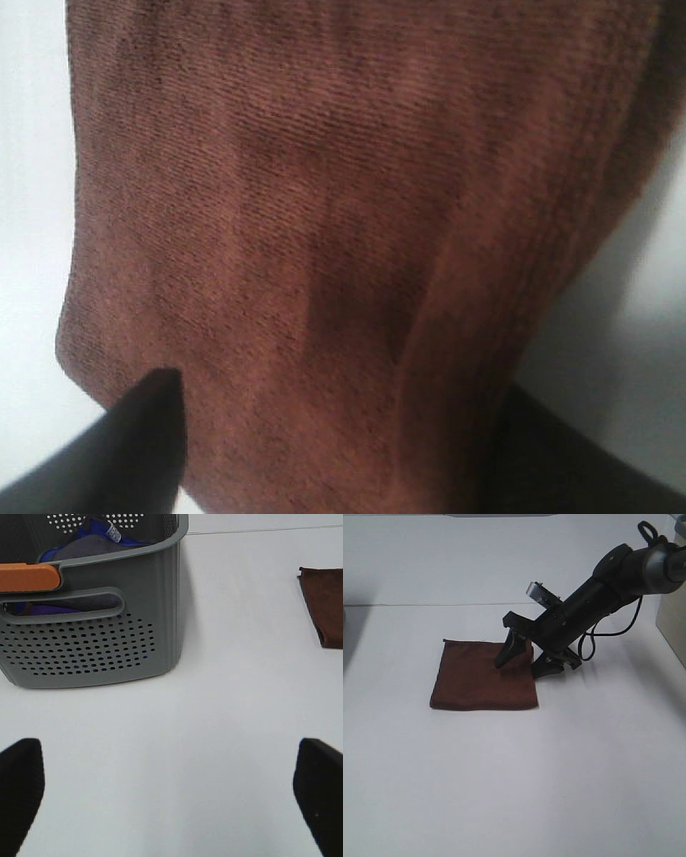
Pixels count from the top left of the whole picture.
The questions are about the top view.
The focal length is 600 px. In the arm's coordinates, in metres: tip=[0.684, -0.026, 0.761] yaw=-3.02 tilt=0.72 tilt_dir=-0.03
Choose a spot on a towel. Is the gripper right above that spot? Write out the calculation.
Towel: at (330, 203)
Spot straight below the gripper: (344, 392)
Gap right in the picture ≈ -0.005 m
Gap up in the picture ≈ 0.040 m
Picture right, in the arm's axes = (cos(yaw), sin(yaw)) = (cos(-3.02), sin(-3.02)) = (-0.993, -0.121)
Picture up, in the arm's axes = (-sin(yaw), cos(yaw)) = (0.121, -0.993)
Move = gap right * picture right + gap up * picture up = -0.005 * (-0.993, -0.121) + 0.040 * (0.121, -0.993) = (0.010, -0.039) m
Goal = tip + move = (0.684, -0.026) + (0.010, -0.039) = (0.694, -0.065) m
Distance to move = sqrt(0.010^2 + (-0.039)^2) = 0.040 m
Lined up (within 0.02 m)? 0.040 >= 0.02, so no
